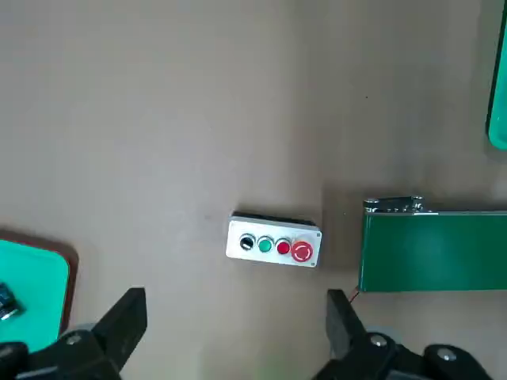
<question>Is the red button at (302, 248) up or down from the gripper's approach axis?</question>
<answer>down</answer>
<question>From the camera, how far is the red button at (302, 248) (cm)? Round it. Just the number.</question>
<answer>55</answer>
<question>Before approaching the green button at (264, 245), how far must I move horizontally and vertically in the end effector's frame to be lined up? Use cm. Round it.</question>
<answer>right: 2, then down: 9</answer>
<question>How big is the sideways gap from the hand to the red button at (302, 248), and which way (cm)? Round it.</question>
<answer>right: 9</answer>
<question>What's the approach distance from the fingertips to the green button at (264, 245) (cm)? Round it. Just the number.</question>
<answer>39</answer>
